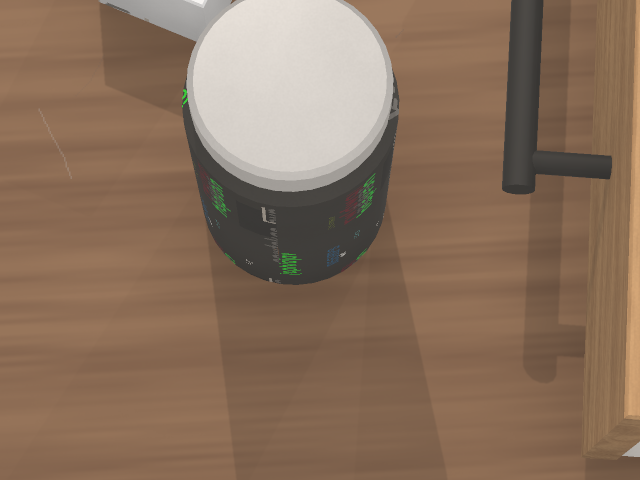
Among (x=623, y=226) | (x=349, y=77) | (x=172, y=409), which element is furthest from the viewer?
(x=172, y=409)

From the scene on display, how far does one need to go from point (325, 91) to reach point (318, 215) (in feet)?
0.142

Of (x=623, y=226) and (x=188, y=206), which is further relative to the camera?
(x=188, y=206)

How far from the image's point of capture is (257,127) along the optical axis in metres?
0.485

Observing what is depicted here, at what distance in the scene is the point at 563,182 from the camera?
23.99 inches

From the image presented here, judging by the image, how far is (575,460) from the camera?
0.583 metres

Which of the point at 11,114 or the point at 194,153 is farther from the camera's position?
the point at 11,114

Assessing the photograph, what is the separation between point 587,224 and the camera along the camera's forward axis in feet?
1.986

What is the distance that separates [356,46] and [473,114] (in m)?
0.133

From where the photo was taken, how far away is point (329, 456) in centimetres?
58.3

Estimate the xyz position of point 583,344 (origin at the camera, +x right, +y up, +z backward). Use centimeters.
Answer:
(9.3, -3.7, -59.4)

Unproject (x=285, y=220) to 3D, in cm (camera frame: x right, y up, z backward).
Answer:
(-1.1, 0.6, -51.4)

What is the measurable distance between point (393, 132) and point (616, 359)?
0.098 metres

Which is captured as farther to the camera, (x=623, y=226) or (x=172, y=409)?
(x=172, y=409)

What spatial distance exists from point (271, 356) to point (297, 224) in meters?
0.088

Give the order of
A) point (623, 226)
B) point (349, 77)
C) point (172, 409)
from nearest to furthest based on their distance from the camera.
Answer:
point (349, 77), point (623, 226), point (172, 409)

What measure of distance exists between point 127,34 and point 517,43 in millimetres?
151

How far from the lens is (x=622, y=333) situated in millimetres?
508

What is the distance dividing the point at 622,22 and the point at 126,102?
18.3 centimetres

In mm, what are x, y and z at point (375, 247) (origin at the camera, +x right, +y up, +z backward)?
(20, -3, -603)

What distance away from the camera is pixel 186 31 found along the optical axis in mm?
617

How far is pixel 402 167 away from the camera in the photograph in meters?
0.611

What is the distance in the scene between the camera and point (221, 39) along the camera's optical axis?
0.492 metres
